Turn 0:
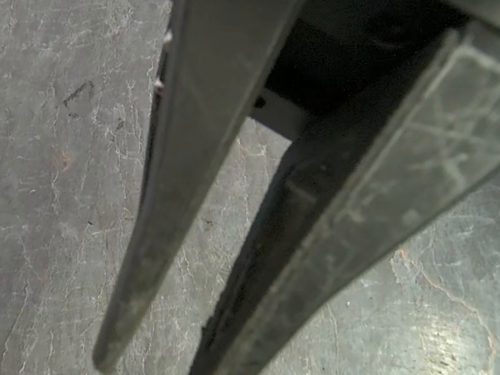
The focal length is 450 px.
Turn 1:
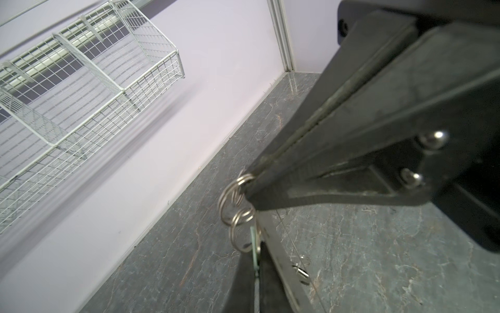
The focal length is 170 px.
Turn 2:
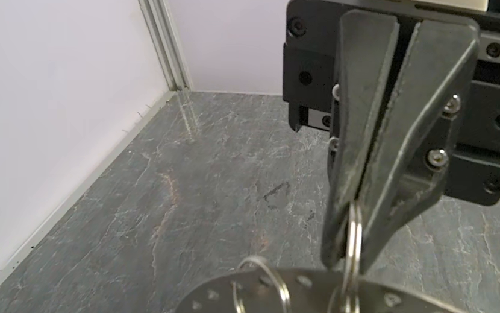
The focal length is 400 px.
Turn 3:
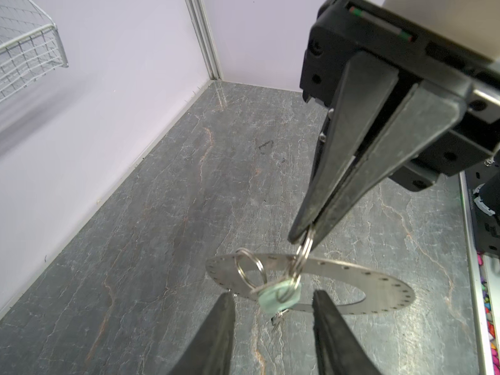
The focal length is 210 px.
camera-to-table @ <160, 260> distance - 41.1 centimetres
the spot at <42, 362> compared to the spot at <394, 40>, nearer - the spot at <394, 40>
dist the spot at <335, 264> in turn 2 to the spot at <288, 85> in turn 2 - 8.6 centimetres
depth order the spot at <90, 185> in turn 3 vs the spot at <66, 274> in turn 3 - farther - the spot at <90, 185> in turn 3
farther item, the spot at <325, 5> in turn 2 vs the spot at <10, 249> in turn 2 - the spot at <10, 249> in turn 2
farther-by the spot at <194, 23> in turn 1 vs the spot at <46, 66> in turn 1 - 16.4 centimetres
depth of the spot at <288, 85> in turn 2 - 16.7 centimetres
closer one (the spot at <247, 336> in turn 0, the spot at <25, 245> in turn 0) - the spot at <247, 336> in turn 0
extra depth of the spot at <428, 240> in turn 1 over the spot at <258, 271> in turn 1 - 19.5 centimetres
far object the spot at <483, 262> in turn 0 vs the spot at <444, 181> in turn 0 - the spot at <483, 262> in turn 0
